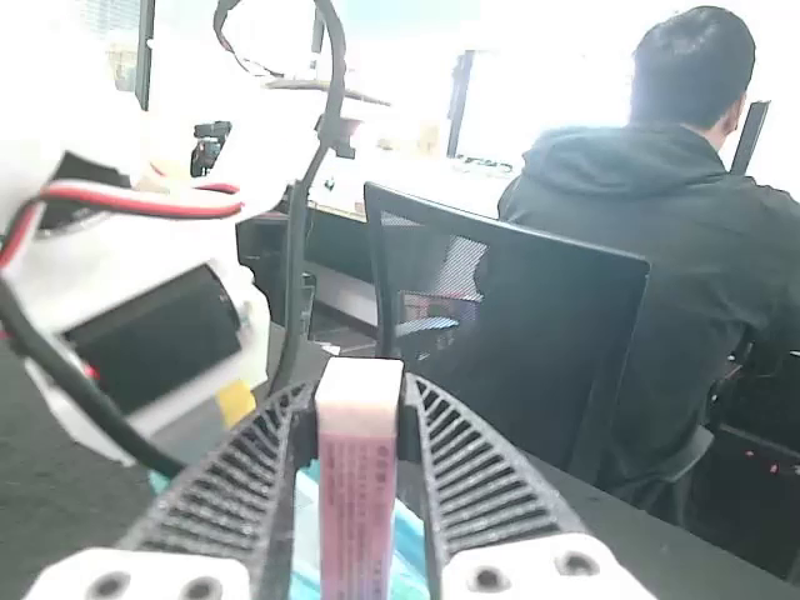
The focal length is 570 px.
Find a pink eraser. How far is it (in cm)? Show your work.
Location: (356, 488)
Edge pixels: (320, 477), (395, 481)
Size in pixels = √((395 − 320)² + (481 − 477)²) = 75 px
True size ≈ 1.6 cm
Depth = focal length × true size ÷ size in pixels = 570 × 1.6 ÷ 75 = 12.2 cm
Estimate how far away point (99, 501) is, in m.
0.354
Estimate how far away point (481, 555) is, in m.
0.076
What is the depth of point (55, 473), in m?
0.373
